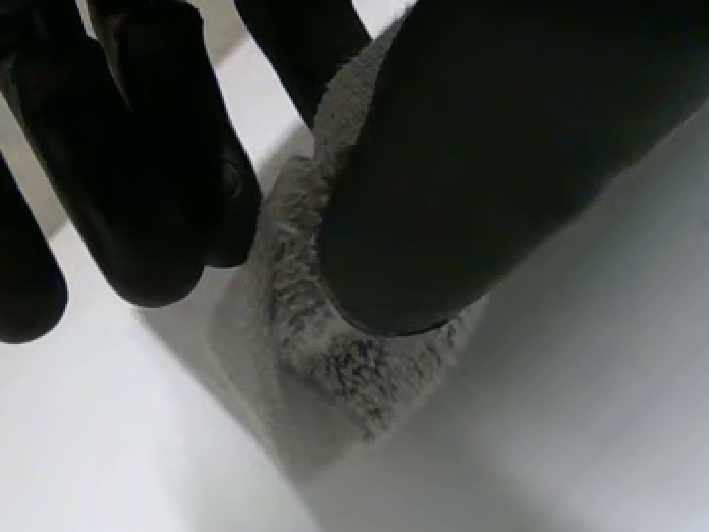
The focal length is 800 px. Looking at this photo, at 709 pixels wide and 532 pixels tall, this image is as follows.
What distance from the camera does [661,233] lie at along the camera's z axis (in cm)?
28.4

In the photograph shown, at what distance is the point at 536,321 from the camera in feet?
0.948

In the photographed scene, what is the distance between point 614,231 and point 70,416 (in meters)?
0.307

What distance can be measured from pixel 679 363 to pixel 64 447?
318mm

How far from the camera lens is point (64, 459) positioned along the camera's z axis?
414mm

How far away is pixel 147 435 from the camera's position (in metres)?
0.381

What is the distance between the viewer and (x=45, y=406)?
468mm

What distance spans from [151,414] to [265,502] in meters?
0.113

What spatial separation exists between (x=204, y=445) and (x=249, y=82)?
35.9 centimetres

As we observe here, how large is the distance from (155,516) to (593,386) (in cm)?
19.3

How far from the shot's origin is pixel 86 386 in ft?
1.486

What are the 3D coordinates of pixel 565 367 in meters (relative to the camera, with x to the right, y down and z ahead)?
(0.067, 0.033, 0.269)

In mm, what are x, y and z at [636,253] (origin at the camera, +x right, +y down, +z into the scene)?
(94, -4, 284)

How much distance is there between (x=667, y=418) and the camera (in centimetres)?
23.7

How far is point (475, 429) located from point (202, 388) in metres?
0.158

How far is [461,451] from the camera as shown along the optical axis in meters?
0.268

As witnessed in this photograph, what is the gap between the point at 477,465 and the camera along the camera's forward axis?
0.261 metres

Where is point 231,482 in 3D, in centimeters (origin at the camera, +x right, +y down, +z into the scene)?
(-5.1, 9.0, 32.3)
